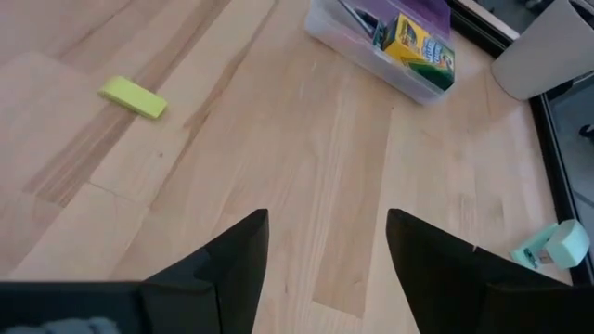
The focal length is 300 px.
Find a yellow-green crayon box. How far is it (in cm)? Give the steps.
Location: (409, 45)
Edges: (386, 26), (453, 77)
Size in pixels = √((453 - 386)² + (77 - 26)²) = 84 px
Physical size ≈ 10.7 cm
Distance = focal length × physical size / size in pixels = 300 × 10.7 / 84 = 38.2 cm
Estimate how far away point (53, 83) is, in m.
0.23
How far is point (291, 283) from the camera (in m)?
0.24
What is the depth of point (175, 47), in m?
0.29
